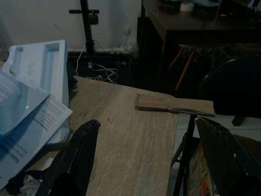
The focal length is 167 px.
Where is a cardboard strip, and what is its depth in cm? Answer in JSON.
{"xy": [174, 104], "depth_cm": 31.3}
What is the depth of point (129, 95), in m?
0.35
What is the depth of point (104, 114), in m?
0.30
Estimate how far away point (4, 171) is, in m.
0.22
